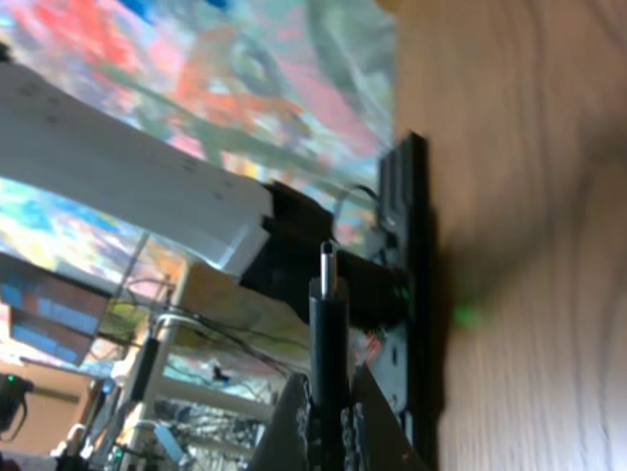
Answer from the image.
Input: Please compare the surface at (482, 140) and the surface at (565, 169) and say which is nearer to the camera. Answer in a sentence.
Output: Comparing the surface at (482, 140) and the surface at (565, 169), the smaller distance from the camera belongs to the surface at (565, 169).
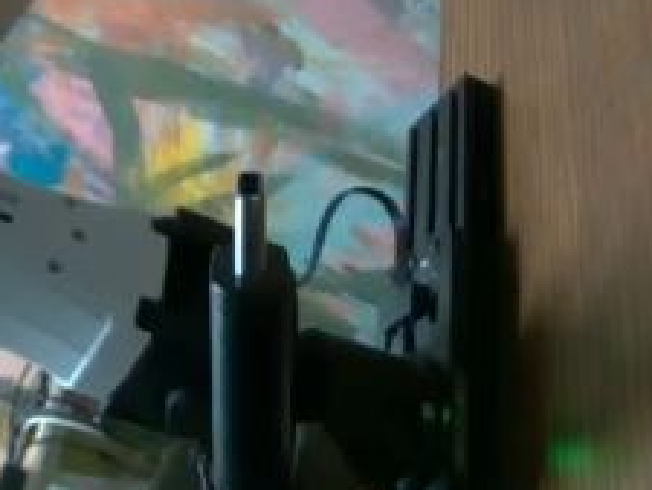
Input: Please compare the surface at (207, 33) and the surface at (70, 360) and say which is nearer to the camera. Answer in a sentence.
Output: Comparing the surface at (207, 33) and the surface at (70, 360), the smaller distance from the camera belongs to the surface at (70, 360).
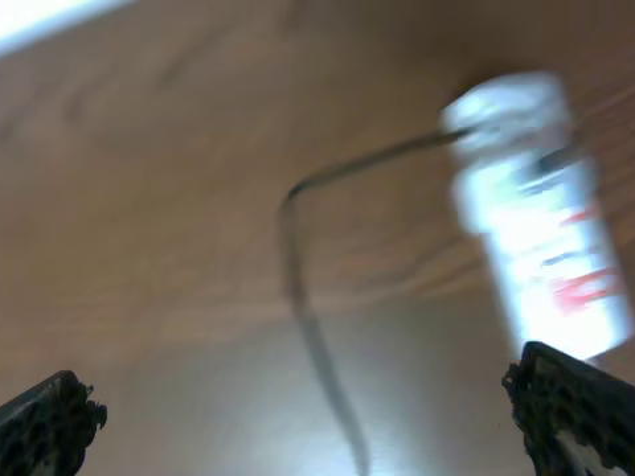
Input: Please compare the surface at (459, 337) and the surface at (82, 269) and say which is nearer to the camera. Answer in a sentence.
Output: Comparing the surface at (459, 337) and the surface at (82, 269), the smaller distance from the camera belongs to the surface at (459, 337).
